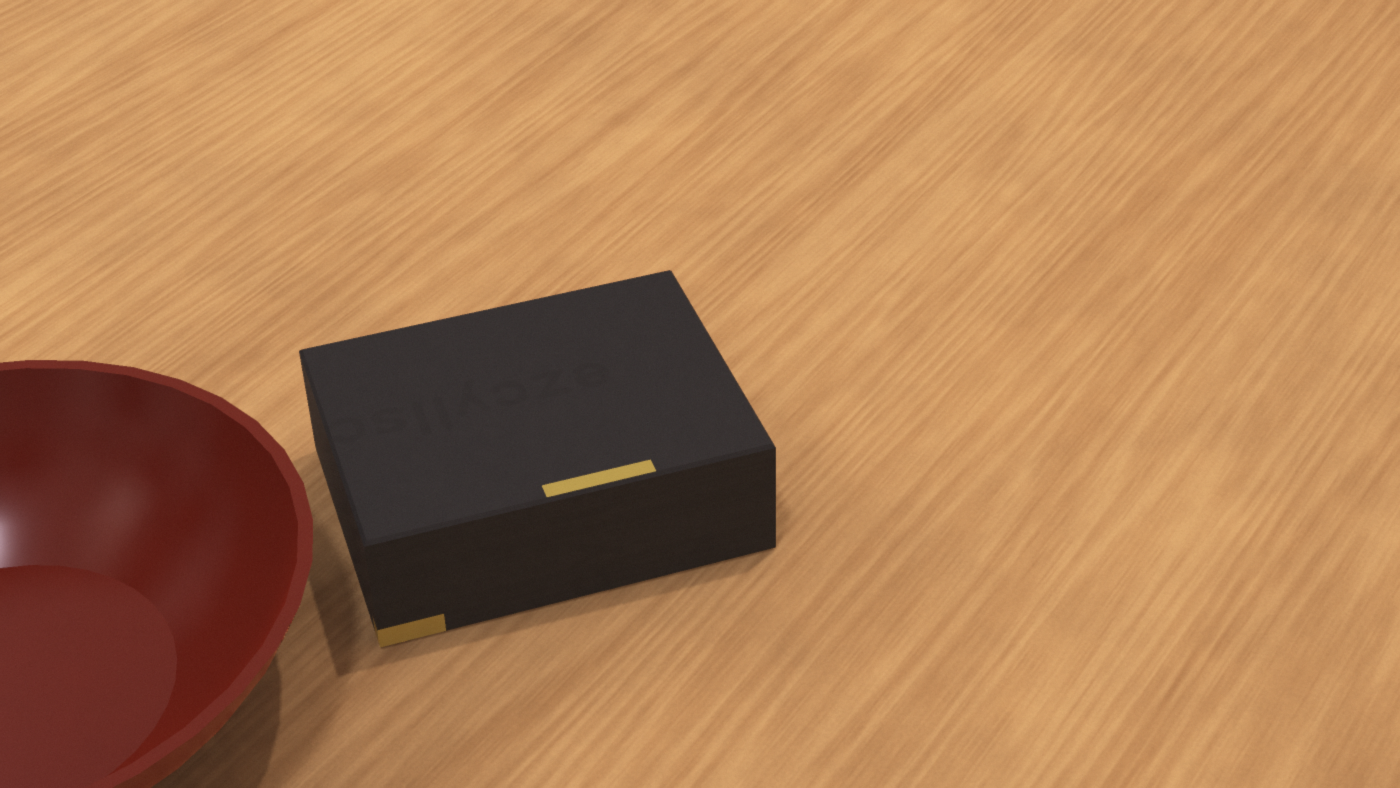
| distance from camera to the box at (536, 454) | 17.7 in. |
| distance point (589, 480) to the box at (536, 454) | 0.6 in. |
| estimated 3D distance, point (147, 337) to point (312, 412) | 3.0 in. |
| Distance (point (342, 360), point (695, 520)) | 3.5 in. |
